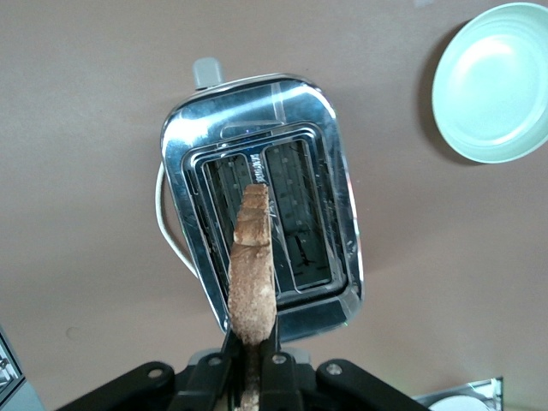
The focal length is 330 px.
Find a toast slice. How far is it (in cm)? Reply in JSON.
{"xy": [253, 274], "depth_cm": 13.8}
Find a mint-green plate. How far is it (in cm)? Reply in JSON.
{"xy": [496, 81], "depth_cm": 44.7}
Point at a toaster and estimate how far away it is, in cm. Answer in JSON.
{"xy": [298, 214], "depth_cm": 29.8}
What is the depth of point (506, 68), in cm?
44.3
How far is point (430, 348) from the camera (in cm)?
56.7
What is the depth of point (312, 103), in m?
0.264
